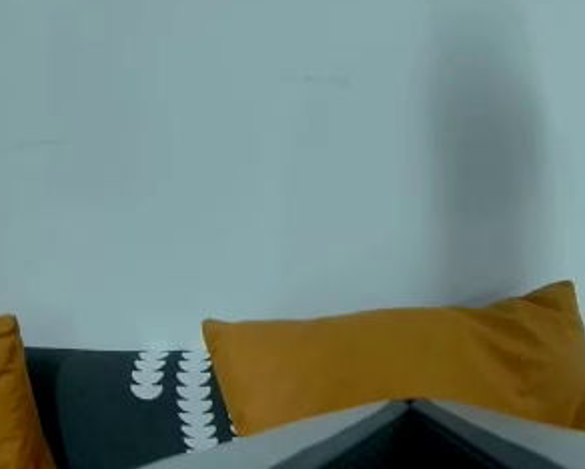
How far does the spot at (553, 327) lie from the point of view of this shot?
0.284m.
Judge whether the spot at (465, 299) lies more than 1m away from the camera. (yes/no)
No.
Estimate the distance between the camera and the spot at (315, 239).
0.415m.
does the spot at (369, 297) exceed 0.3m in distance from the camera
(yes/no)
Yes.
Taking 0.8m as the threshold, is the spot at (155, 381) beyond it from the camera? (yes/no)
No.
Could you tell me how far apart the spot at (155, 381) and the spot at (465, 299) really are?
0.480m.
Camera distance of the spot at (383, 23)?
0.367m.
